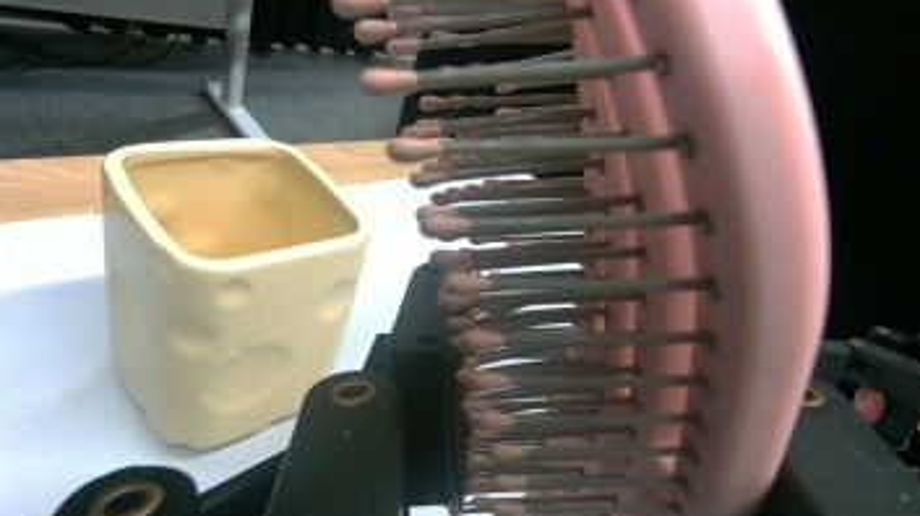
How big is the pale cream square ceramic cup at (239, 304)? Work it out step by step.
Real span ≈ 12.9 cm
Opposite edges: (229, 141), (247, 433)
Apparent span = sqrt((247 - 229)^2 + (433 - 141)^2) = 293 px
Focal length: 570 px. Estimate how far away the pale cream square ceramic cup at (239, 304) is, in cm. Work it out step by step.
Distance from the camera = focal length * real span / apparent span = 570 * 12.9 / 293 = 25.1 cm
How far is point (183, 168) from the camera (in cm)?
23.7
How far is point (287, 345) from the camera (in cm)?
23.1
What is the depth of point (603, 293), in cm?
6.3
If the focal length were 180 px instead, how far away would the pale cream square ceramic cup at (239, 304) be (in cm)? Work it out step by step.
Distance from the camera = focal length * real span / apparent span = 180 * 12.9 / 293 = 7.9 cm
